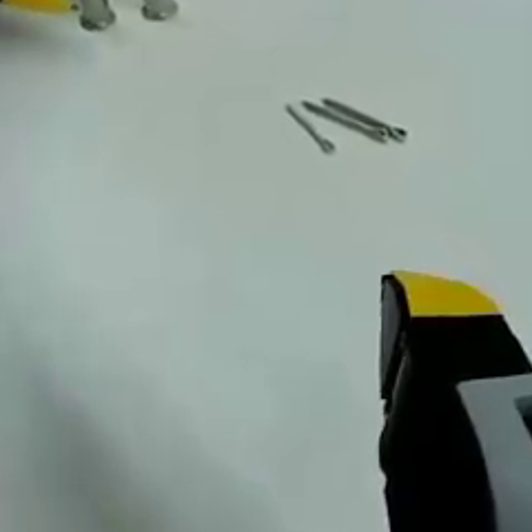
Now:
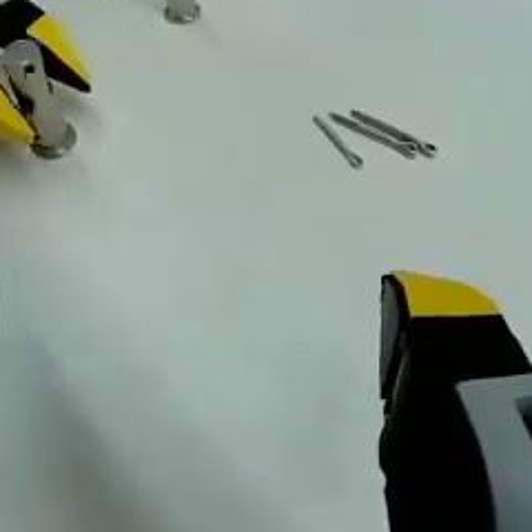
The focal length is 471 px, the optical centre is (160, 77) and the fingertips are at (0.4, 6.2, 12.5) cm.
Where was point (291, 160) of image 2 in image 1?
[267, 152]
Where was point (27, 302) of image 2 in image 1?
[24, 301]
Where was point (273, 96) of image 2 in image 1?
[250, 88]
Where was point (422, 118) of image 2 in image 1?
[392, 104]
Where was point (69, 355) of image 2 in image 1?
[59, 347]
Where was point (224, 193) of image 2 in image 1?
[202, 184]
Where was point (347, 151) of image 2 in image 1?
[319, 137]
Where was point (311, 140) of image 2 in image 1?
[285, 130]
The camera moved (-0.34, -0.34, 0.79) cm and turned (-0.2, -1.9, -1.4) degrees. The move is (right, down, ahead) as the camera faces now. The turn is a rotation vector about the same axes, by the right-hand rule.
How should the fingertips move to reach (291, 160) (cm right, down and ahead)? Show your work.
Same point in image 1: (267, 152)
Lens distortion: small
Without the rotation = (267, 152) rotated by (0.2, 1.9, 1.4) degrees = (282, 154)
Parallax in x = 282 − 291 = -9 px, too small to triangulate
Depth ≈ 22.8 cm
Right of the camera ≈ 6.6 cm
Down from the camera ≈ 4.2 cm
From the fingertips = (right, down, depth) − fingertips = (6.6, 4.2, 22.8) − (0.4, 6.2, 12.5) = (6.2, -2.0, 10.3) cm
Between the fingers? no
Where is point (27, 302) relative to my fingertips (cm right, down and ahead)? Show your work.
Same point in image 1: (24, 301)
Lens distortion: too large to triangulate
Depth ≈ 18.5 cm
Right of the camera ≈ -5.9 cm
Down from the camera ≈ 10.0 cm
From the fingertips = (right, down, depth) − fingertips = (-5.9, 10.0, 18.5) − (0.4, 6.2, 12.5) = (-6.3, 3.8, 6.0) cm
Between the fingers? no
